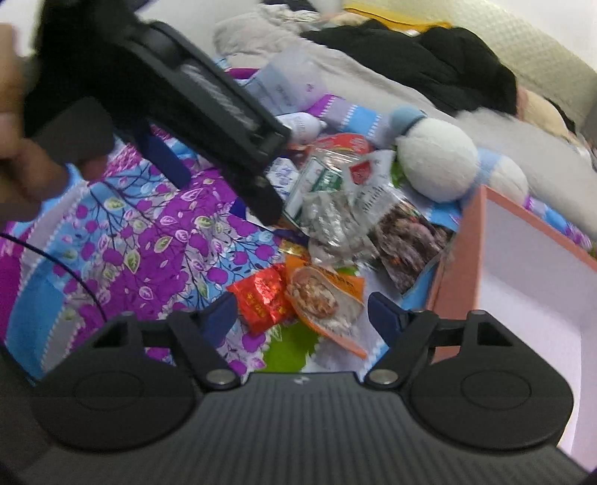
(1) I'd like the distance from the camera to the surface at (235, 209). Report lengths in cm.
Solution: The surface at (235, 209) sits about 35.5 centimeters away.
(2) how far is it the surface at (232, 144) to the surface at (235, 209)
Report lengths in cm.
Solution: They're about 22.7 centimeters apart.
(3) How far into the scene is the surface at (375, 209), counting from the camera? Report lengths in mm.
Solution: That's 339 millimeters.
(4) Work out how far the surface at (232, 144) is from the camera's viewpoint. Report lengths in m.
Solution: Close to 0.135 meters.
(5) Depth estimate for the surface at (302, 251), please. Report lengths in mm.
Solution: Close to 338 millimeters.
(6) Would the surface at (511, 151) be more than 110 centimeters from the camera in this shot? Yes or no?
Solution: No.
